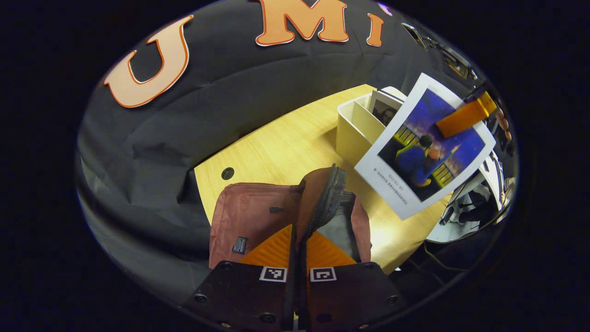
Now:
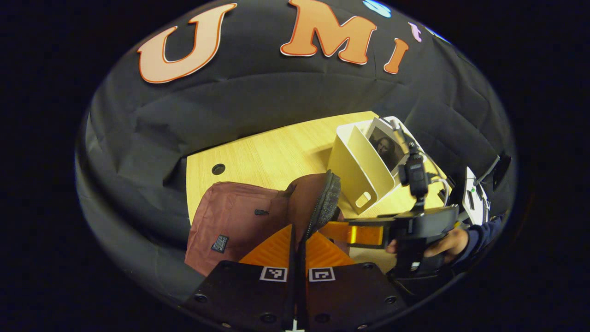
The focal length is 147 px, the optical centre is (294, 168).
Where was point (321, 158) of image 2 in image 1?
[328, 140]
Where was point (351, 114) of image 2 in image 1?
[347, 90]
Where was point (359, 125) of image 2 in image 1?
[359, 101]
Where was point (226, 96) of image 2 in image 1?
[215, 99]
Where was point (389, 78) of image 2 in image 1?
[375, 51]
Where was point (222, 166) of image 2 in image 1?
[230, 169]
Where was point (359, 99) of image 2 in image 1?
[351, 75]
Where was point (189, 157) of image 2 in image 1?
[196, 168]
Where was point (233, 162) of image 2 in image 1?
[241, 162]
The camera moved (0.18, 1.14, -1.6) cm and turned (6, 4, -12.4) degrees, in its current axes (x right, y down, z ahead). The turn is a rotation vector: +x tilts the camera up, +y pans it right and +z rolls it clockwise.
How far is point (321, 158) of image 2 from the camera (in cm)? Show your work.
Same point in image 1: (328, 140)
Lens distortion: small
Corrected for the turn = (328, 140) rotated by (-6, -4, 12.4) degrees = (321, 162)
Shift in y = 162 − 158 = 4 px, too small to triangulate
Depth ≈ 58.6 cm
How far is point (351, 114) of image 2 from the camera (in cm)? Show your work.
Same point in image 1: (347, 90)
Lens distortion: too large to triangulate
Depth ≈ 80.5 cm
